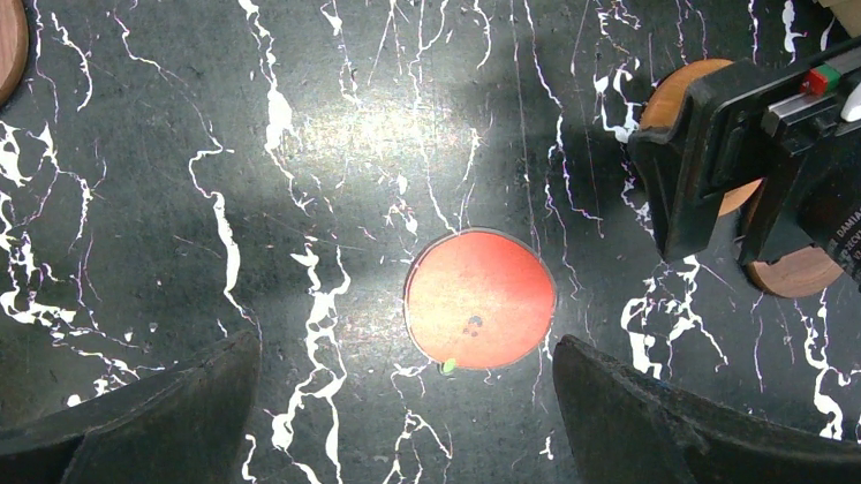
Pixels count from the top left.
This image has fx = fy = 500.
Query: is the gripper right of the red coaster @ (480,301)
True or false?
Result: False
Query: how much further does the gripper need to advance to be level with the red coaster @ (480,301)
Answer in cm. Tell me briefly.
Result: 8.8 cm or so.
